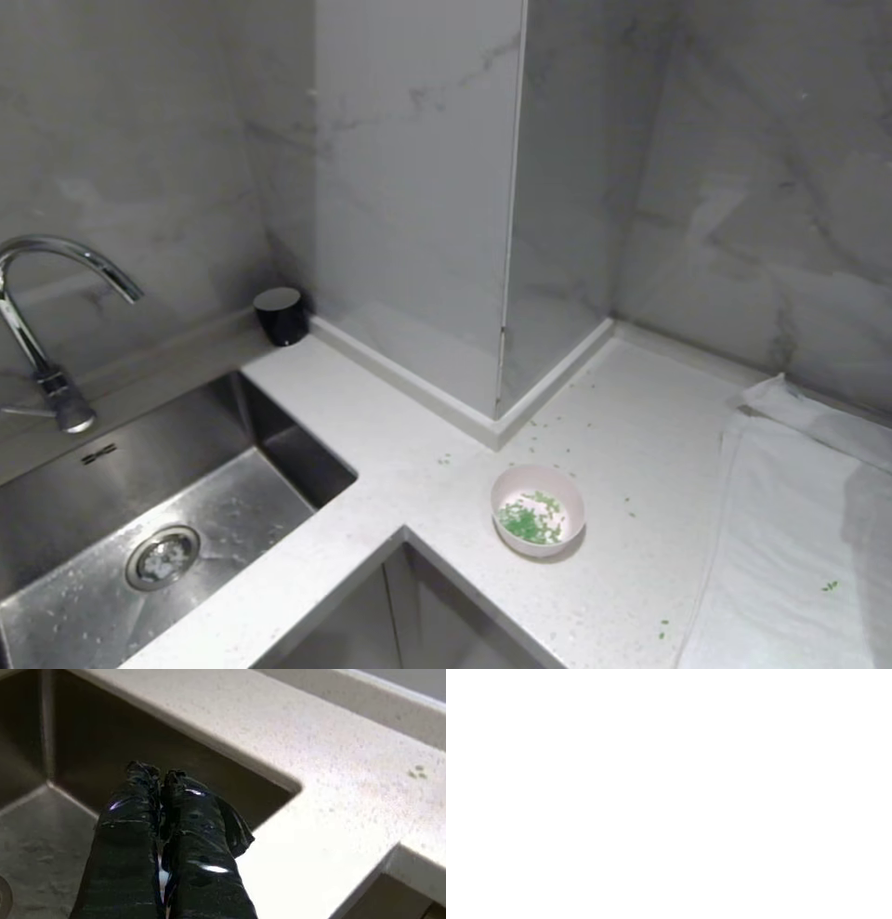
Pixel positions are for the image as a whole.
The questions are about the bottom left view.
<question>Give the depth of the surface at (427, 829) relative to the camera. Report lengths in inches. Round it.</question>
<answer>23 inches</answer>
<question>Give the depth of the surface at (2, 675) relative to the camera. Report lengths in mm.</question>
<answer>695 millimetres</answer>
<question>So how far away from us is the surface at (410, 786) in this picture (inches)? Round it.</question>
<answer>25 inches</answer>
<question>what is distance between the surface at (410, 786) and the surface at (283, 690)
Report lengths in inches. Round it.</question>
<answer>8 inches</answer>
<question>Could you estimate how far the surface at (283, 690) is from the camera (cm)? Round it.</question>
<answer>74 centimetres</answer>
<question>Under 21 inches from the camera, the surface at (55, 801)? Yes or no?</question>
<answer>no</answer>
